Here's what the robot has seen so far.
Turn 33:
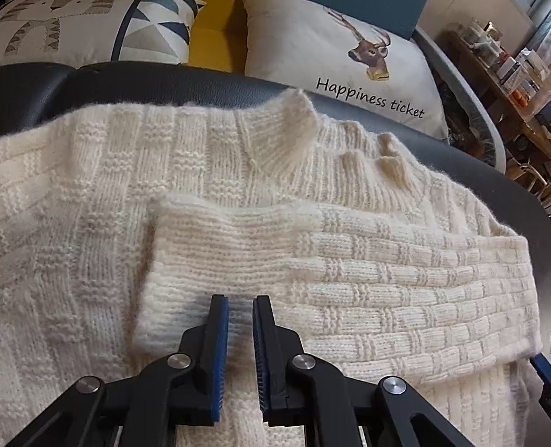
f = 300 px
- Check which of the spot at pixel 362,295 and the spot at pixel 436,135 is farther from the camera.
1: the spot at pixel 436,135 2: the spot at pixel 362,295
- 1: the spot at pixel 436,135
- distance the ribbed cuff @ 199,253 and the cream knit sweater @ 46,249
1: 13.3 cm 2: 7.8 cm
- 2: 7.8 cm
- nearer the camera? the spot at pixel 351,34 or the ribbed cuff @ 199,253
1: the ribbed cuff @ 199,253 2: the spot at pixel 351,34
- 1: the ribbed cuff @ 199,253
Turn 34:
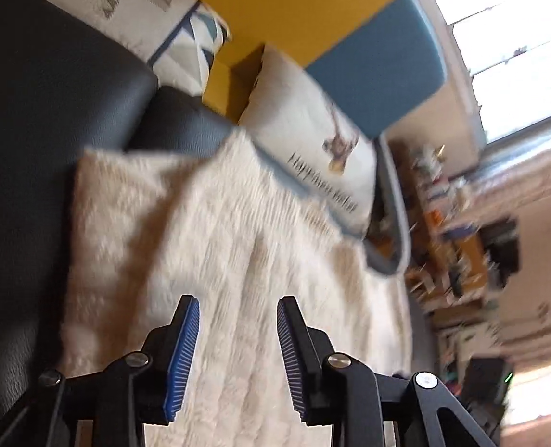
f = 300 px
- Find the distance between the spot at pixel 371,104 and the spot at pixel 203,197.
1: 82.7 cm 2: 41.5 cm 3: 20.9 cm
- 1: 82.7 cm
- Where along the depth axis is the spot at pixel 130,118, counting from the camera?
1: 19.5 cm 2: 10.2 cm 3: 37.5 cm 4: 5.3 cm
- 1: 19.5 cm
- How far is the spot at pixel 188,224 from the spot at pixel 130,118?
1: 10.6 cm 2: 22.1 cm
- 1: 10.6 cm
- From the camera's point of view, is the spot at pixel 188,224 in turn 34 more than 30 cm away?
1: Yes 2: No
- 2: No
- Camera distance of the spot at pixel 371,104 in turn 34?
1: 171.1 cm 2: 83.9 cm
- 2: 83.9 cm
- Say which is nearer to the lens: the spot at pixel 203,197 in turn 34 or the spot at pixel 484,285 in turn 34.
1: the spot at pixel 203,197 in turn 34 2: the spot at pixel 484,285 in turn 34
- 1: the spot at pixel 203,197 in turn 34
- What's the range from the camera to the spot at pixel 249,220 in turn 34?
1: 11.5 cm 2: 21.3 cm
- 2: 21.3 cm
